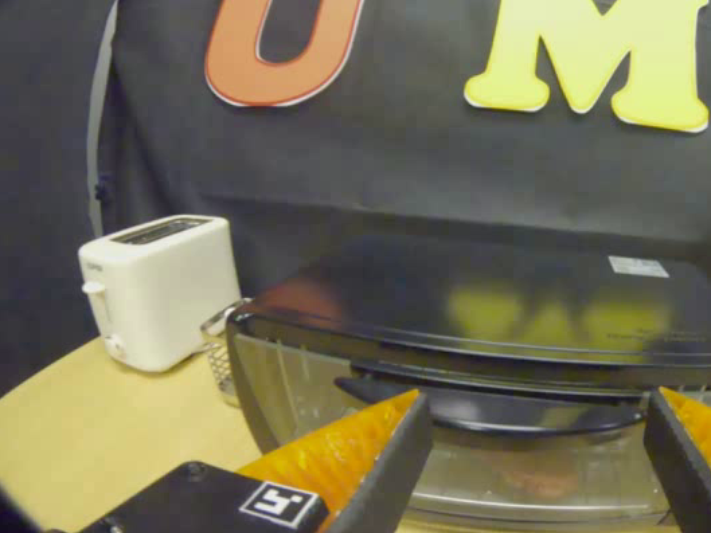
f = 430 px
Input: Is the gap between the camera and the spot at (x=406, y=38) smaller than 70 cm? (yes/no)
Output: yes
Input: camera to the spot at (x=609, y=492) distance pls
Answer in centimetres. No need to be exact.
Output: 21
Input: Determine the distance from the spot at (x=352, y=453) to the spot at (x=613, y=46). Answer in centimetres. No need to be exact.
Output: 62
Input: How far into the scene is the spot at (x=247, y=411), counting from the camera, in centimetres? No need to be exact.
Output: 26
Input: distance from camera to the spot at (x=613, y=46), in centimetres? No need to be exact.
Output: 44
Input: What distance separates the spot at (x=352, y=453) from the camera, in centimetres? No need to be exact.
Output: 12
